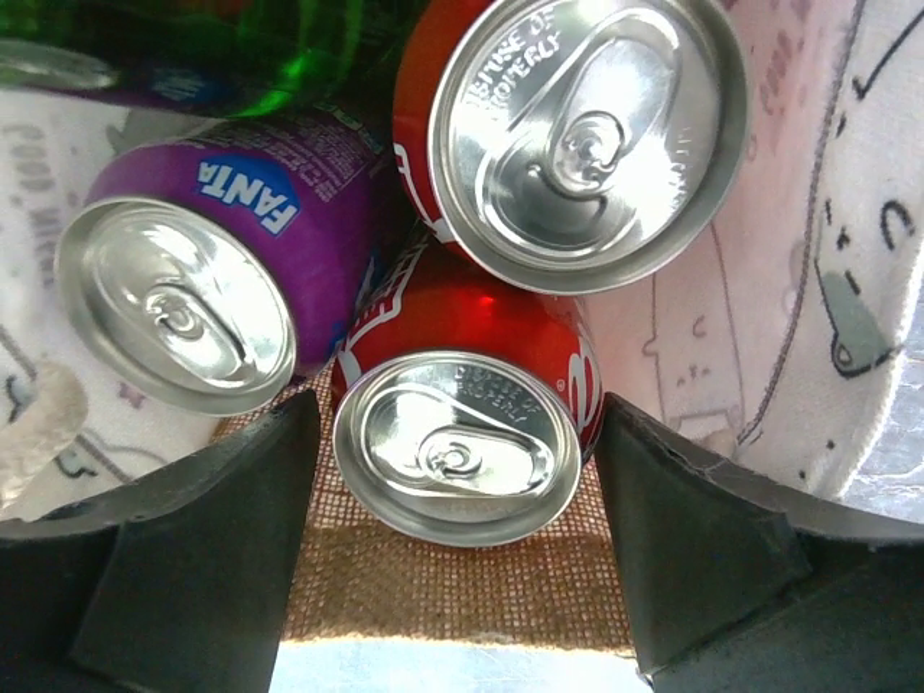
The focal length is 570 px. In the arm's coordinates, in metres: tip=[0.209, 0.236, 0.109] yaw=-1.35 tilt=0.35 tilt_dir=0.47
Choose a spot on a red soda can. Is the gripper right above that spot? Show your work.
Red soda can: at (467, 389)
Spot straight below the gripper: (454, 411)
Error right in the picture ≈ 0.005 m
Error up in the picture ≈ 0.027 m
Picture right, in the arm's axes = (cos(yaw), sin(yaw)) = (cos(-1.35), sin(-1.35)) = (0.219, -0.976)
Picture up, in the arm's axes = (-sin(yaw), cos(yaw)) = (0.976, 0.219)
Move = error right · picture right + error up · picture up = 0.005 · (0.219, -0.976) + 0.027 · (0.976, 0.219) = (0.027, 0.001) m
New position = tip + move = (0.209, 0.236) + (0.027, 0.001) = (0.236, 0.237) m
Length of the move = √(0.027² + 0.001²) = 0.027 m
Lined up (within 0.02 m)? 0.027 ≥ 0.02, so no
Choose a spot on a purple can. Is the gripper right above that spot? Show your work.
Purple can: at (223, 256)
Spot straight below the gripper: (454, 411)
Error right in the picture ≈ -0.043 m
Error up in the picture ≈ 0.052 m
Picture right, in the arm's axes = (cos(yaw), sin(yaw)) = (cos(-1.35), sin(-1.35)) = (0.219, -0.976)
Picture up, in the arm's axes = (-sin(yaw), cos(yaw)) = (0.976, 0.219)
Move = error right · picture right + error up · picture up = -0.043 · (0.219, -0.976) + 0.052 · (0.976, 0.219) = (0.041, 0.053) m
New position = tip + move = (0.209, 0.236) + (0.041, 0.053) = (0.250, 0.289) m
Length of the move = √(0.041² + 0.053²) = 0.067 m
Lined up (within 0.02 m)? 0.067 ≥ 0.02, so no
